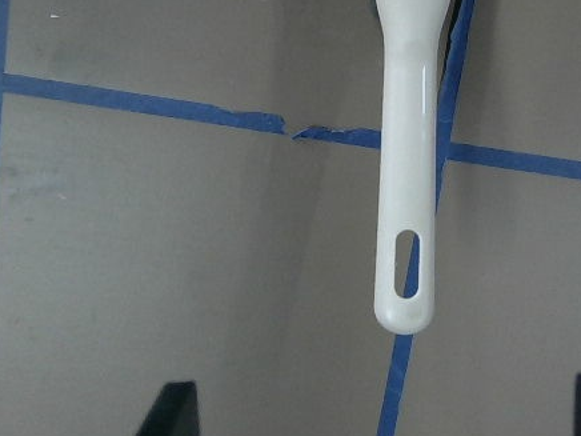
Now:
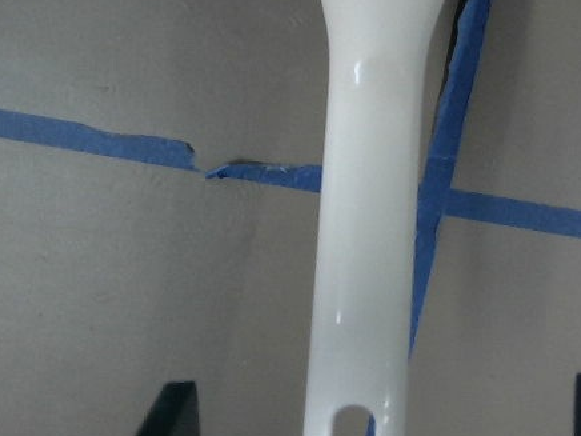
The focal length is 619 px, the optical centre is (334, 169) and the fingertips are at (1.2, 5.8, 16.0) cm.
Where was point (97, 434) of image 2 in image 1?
[208, 329]
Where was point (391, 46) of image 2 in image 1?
[421, 33]
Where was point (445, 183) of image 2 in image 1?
[447, 138]
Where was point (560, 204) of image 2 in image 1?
[520, 150]
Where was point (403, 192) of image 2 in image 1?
[430, 127]
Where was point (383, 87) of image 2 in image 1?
[417, 61]
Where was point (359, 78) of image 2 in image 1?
[403, 53]
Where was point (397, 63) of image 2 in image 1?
[425, 44]
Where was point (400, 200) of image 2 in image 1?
[429, 131]
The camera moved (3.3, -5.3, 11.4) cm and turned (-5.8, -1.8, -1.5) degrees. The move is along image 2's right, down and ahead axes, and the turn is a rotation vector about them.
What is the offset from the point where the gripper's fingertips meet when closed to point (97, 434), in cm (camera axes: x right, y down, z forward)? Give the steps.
Same point in image 1: (208, 329)
Lens distortion: small
Corrected for the turn = (208, 329) rotated by (5.8, 1.8, 1.5) degrees = (227, 260)
Shift in y = 260 - 434 = -174 px
Pixels from centre = 260 - 169 = 91 px
Depth = (focal length * move down - pixels from centre * move ahead) / shift = (619 * (-5.3) - 91 * 11.4) / (-174) = (-3280.7 - 1037.4) / (-174) = -4318.1 / (-174) = 24.8 cm
Right of the camera = (x - centre x) * depth / focal length = (97 - 334) * 24.8 / 619 = -9.5 cm
Down from the camera = (y - centre y) * depth / focal length = (434 - 169) * 24.8 / 619 = 10.6 cm
Offset = (right, down, depth) - fingertips = (-9.5, 10.6, 24.8) - (1.2, 5.8, 16.0) = (-10.7, 4.8, 8.8) cm
Would closing now pinch that exact spot? no
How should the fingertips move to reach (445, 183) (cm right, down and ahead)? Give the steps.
Same point in image 1: (447, 138)
Lens distortion: small
Corrected for the turn = (447, 138) rotated by (5.8, 1.8, 1.5) degrees = (470, 78)
Shift in y = 78 - 183 = -105 px
Pixels from centre = 78 - 169 = -91 px
Depth = (focal length * move down - pixels from centre * move ahead) / shift = (619 * (-5.3) - (-91) * 11.4) / (-105) = (-3280.7 - (-1037.4)) / (-105) = -2243.3 / (-105) = 21.4 cm
Right of the camera = (x - centre x) * depth / focal length = (445 - 334) * 21.4 / 619 = 3.8 cm
Down from the camera = (y - centre y) * depth / focal length = (183 - 169) * 21.4 / 619 = 0.5 cm
Offset = (right, down, depth) - fingertips = (3.8, 0.5, 21.4) - (1.2, 5.8, 16.0) = (2.6, -5.3, 5.4) cm
Would closing now pinch that exact spot? no
